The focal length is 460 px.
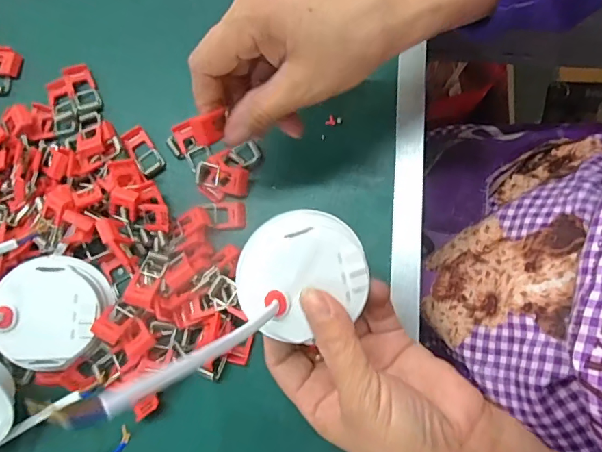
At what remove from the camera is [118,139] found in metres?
0.331

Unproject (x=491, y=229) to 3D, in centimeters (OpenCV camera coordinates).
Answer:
(14.2, 0.2, 33.6)

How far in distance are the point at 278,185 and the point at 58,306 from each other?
15.9 cm

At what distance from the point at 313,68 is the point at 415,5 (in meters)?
0.061

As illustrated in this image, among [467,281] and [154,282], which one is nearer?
[154,282]

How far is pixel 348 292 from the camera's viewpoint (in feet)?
0.785

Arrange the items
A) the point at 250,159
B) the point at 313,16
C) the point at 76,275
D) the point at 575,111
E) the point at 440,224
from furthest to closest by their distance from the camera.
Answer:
the point at 575,111
the point at 440,224
the point at 250,159
the point at 76,275
the point at 313,16

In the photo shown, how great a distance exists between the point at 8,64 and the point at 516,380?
1.388ft

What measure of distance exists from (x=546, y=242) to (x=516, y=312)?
5.1 centimetres

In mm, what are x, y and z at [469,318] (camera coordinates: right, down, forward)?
(121, 66, 322)

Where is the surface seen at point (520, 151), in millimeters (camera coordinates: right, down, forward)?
(197, -67, 403)

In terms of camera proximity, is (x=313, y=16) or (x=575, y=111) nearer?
(x=313, y=16)

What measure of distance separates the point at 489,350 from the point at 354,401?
14.1 cm

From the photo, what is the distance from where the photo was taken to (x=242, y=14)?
22.6 cm

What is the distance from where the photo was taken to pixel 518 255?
311mm

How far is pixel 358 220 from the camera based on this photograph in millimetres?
321

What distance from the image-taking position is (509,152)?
40.6cm

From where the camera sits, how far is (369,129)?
33.2 centimetres

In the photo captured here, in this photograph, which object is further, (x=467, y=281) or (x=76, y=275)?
(x=467, y=281)

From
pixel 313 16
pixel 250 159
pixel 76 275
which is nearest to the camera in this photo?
pixel 313 16

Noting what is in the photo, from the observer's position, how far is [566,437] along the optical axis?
272 millimetres

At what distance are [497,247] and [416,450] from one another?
17.6cm

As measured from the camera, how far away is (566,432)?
0.270 meters
